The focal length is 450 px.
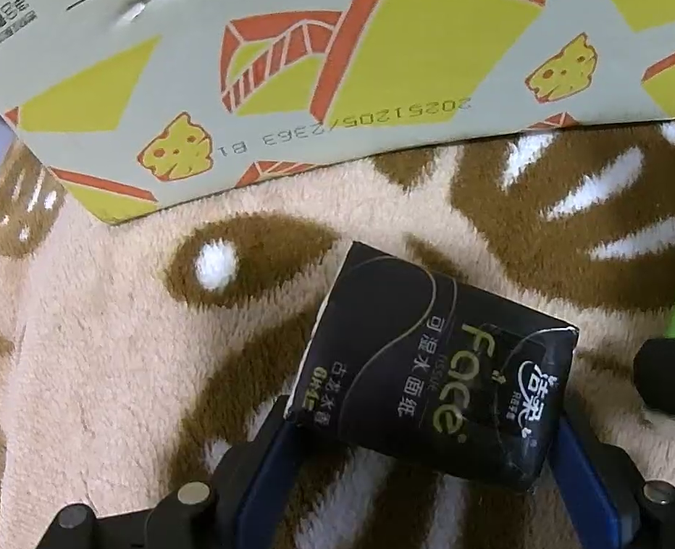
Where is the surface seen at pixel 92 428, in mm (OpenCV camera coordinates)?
(-93, 54, 139)

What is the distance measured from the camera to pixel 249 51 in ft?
0.35

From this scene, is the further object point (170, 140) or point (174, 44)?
point (170, 140)

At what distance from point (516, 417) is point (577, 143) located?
0.11 metres

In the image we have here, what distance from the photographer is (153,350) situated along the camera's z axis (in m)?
0.14

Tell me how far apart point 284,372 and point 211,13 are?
0.10 metres

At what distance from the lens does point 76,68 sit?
0.10 meters

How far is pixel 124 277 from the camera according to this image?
0.526ft

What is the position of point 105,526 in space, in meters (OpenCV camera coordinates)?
(-0.050, 0.049, 0.071)

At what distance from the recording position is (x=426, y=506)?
10.9 centimetres

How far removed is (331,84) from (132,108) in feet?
0.20

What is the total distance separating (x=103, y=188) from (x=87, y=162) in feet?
0.05

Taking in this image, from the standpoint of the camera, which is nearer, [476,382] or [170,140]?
[476,382]

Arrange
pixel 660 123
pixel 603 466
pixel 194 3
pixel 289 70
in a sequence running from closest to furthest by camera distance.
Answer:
pixel 603 466, pixel 194 3, pixel 289 70, pixel 660 123

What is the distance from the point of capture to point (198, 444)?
0.420ft

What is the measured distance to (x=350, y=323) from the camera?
0.340 ft

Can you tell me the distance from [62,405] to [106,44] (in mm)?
128

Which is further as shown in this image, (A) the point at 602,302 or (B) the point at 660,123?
(B) the point at 660,123

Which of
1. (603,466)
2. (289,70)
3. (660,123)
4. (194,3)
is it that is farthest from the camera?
(660,123)

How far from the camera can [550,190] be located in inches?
5.52

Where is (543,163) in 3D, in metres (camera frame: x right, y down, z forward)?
(0.073, -0.041, 0.145)

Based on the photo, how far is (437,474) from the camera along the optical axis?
0.11 meters

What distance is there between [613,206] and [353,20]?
107mm
